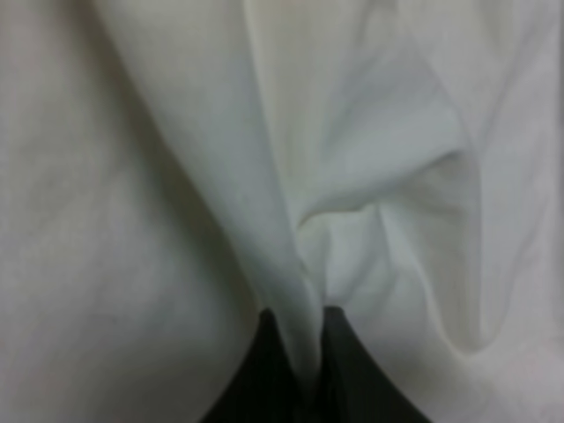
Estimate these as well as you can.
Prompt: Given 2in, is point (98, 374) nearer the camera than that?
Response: No.

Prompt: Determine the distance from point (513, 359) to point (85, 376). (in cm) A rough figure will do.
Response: About 8cm.

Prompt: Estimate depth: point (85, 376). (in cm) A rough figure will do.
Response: About 10cm.

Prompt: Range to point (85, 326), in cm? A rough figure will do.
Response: About 11cm.

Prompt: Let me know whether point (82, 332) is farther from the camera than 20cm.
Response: No.

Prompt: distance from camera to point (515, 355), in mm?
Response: About 106mm.

